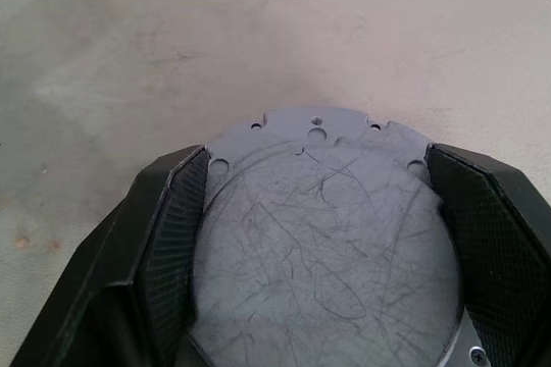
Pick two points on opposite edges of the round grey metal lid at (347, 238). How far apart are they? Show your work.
Physical size ≈ 5.2 cm
Edges: (198, 238), (449, 238)
Apparent size = 449 - 198 = 251 px
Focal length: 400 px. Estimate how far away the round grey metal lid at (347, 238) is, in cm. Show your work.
Depth = focal length · physical size / apparent size = 400 · 5.2 / 251 = 8.3 cm
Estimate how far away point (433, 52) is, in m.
0.150
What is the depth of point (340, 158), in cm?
9.3
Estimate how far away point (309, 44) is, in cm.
15.3
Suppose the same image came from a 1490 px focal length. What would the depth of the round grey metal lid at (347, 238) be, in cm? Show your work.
Depth = focal length · physical size / apparent size = 1490 · 5.2 / 251 = 30.9 cm
